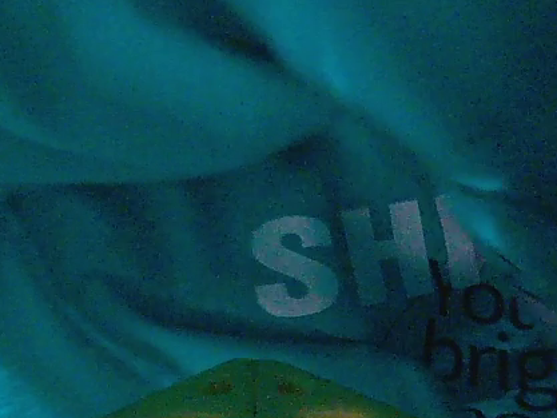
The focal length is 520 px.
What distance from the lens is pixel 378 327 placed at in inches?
6.72

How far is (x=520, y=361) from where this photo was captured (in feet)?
0.552

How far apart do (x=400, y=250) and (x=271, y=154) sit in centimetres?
5.3

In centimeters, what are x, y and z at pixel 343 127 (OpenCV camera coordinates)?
(2.2, -2.8, 17.9)

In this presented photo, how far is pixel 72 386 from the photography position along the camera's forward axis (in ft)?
0.507

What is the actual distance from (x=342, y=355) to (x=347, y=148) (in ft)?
0.221

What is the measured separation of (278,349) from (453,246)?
0.220ft

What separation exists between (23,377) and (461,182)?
152mm

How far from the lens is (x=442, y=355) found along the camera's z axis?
0.169m

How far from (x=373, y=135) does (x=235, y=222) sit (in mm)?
55

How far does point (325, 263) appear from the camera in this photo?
0.562 ft

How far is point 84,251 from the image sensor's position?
0.530 feet

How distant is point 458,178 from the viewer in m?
0.179

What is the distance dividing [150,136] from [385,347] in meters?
0.101

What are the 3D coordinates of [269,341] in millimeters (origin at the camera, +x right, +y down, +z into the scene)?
(-3, 41, 165)

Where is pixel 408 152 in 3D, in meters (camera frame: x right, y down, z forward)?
(0.044, -0.019, 0.179)

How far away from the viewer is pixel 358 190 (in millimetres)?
177

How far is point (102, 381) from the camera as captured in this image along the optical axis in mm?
156
